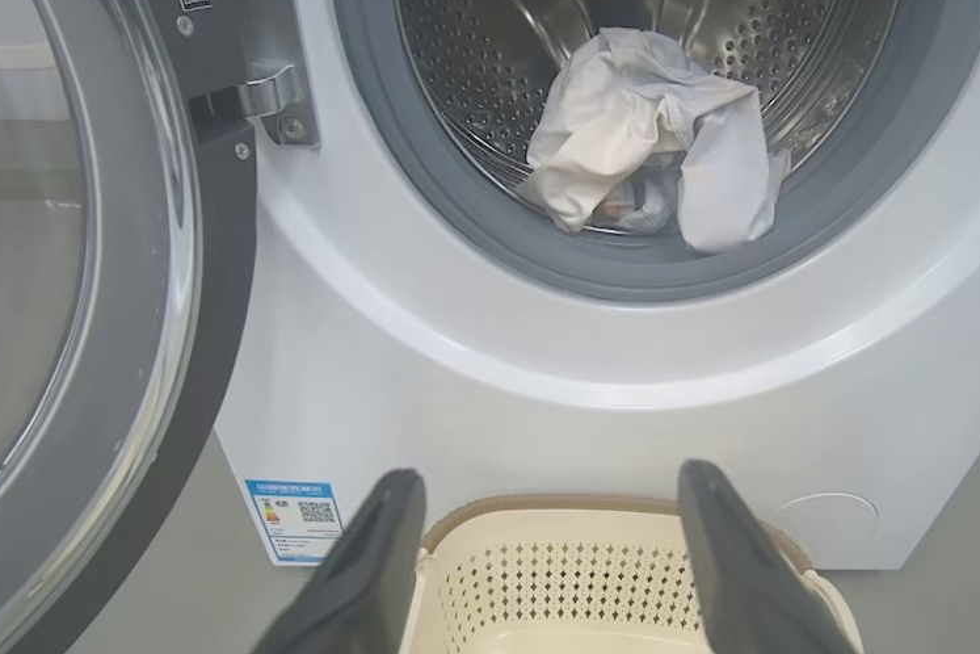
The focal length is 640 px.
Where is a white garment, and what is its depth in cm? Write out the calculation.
Location: (636, 104)
Endpoints: (544, 112), (781, 180)
Apparent span = √((781 - 544)² + (180 - 112)²) = 247 px
True span ≈ 15.2 cm
Depth = focal length · true span / apparent span = 640 · 15.2 / 247 = 39.4 cm
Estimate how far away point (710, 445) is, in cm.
45.6
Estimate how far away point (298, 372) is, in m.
0.406
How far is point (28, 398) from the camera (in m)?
0.220
